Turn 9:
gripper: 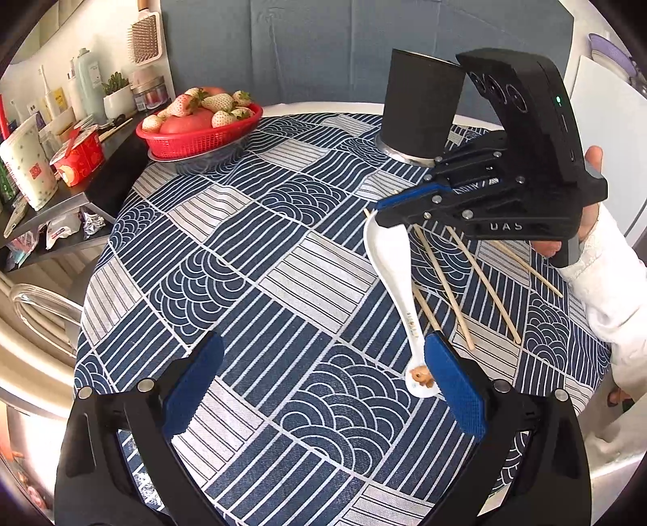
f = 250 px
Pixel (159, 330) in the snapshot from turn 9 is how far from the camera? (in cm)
Pixel (159, 330) in the snapshot from turn 9 is at a depth of 16.2 cm.
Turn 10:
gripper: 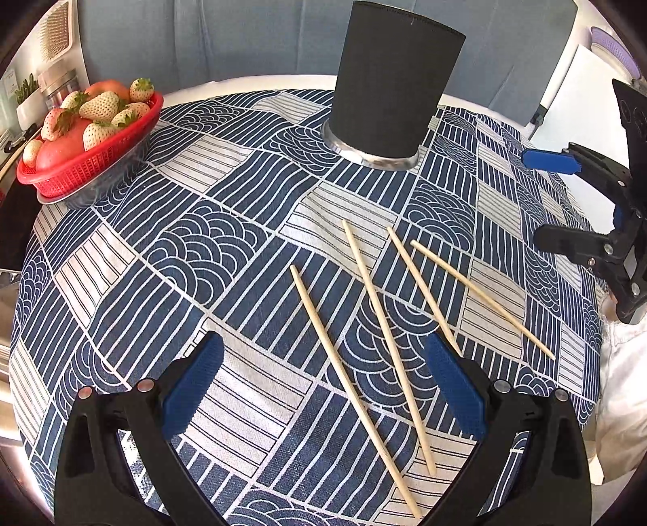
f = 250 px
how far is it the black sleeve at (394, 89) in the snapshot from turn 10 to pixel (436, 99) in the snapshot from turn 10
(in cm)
The actual distance between the black sleeve at (394, 89) in the snapshot from turn 10 and pixel (436, 99) in the snapshot from turn 10 is close to 5.0 cm.
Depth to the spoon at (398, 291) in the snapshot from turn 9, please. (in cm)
The scene depth at the spoon at (398, 291) in the snapshot from turn 9 is 18.4 cm.
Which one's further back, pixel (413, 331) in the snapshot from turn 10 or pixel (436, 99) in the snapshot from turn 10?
From the camera's viewpoint, the farther of pixel (413, 331) in the snapshot from turn 10 and pixel (436, 99) in the snapshot from turn 10 is pixel (436, 99) in the snapshot from turn 10.
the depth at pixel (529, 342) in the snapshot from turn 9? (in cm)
The distance between the lens and pixel (529, 342) in the snapshot from turn 9 is 16.2 cm.
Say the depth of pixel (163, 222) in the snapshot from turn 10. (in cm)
The scene depth at pixel (163, 222) in the snapshot from turn 10 is 16.7 cm.
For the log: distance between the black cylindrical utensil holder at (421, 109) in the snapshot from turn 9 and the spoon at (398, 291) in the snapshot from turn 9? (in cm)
The black cylindrical utensil holder at (421, 109) in the snapshot from turn 9 and the spoon at (398, 291) in the snapshot from turn 9 are 24.5 cm apart.
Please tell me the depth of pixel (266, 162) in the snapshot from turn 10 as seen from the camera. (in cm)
The estimated depth of pixel (266, 162) in the snapshot from turn 10 from the camera is 21.3 cm.
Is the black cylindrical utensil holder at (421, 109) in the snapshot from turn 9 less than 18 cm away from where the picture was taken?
no
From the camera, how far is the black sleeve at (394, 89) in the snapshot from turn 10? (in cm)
From where the picture was taken, the black sleeve at (394, 89) in the snapshot from turn 10 is about 16.7 cm away.
